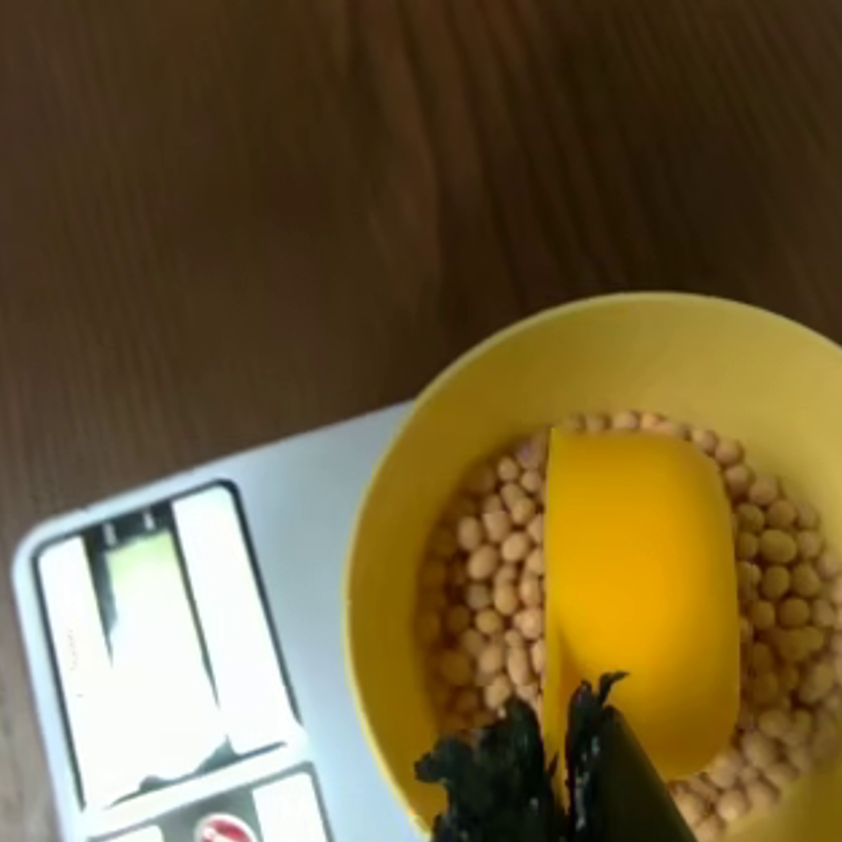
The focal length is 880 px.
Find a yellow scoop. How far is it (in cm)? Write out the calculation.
Location: (636, 507)
Edge pixels: (547, 605), (735, 605)
Apparent size = 735 - 547 = 188 px
Physical size: about 3.0 cm
Distance = focal length * physical size / apparent size = 880 * 3.0 / 188 = 14.0 cm
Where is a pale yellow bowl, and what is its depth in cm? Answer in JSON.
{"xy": [695, 359], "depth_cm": 18.4}
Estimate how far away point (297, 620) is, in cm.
21.2
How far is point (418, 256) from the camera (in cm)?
26.6
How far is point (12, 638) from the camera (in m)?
0.228
